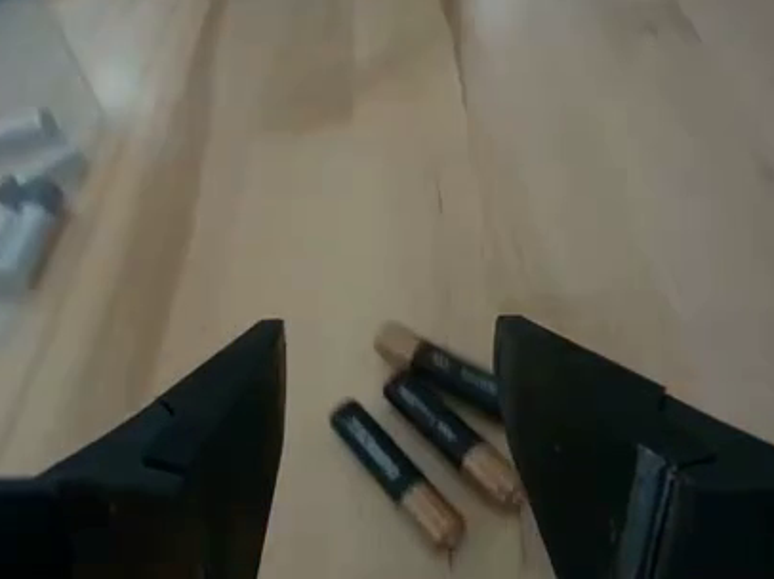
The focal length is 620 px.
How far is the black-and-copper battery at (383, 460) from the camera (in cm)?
15.2
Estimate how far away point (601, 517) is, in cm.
7.1
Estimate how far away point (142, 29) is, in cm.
38.5
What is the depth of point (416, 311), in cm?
19.3
